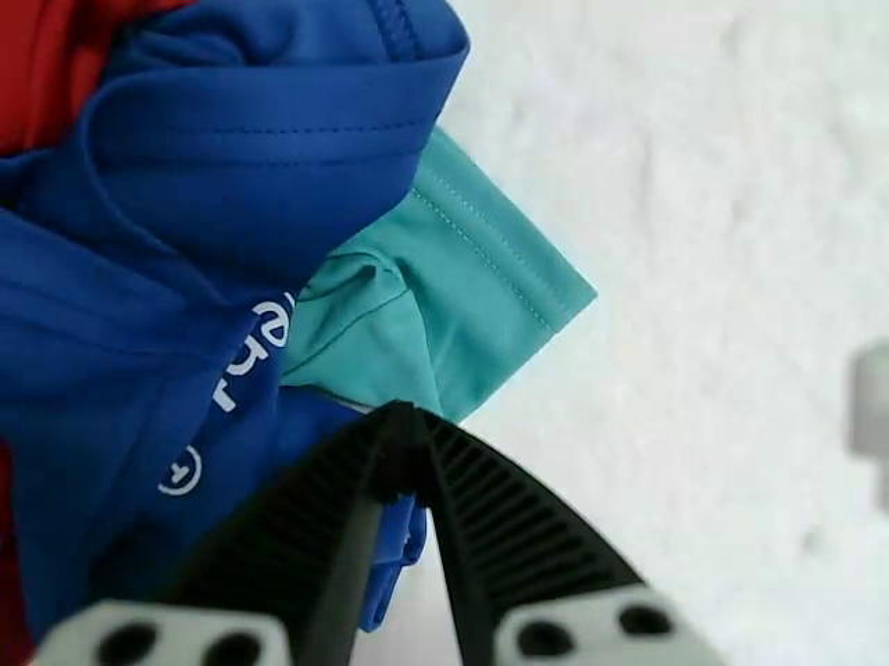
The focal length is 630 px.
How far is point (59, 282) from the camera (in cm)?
12.5
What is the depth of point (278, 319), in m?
0.166
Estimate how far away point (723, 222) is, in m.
0.174
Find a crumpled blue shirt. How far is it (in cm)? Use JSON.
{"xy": [181, 181], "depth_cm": 12.7}
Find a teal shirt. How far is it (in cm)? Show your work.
Position in the image: (467, 299)
Edge pixels: (329, 392), (518, 210)
Apparent span = √((518 - 329)² + (392 - 210)²) = 262 px
Physical span ≈ 7.5 cm
Distance = focal length × physical span / apparent span = 630 × 7.5 / 262 = 18.0 cm
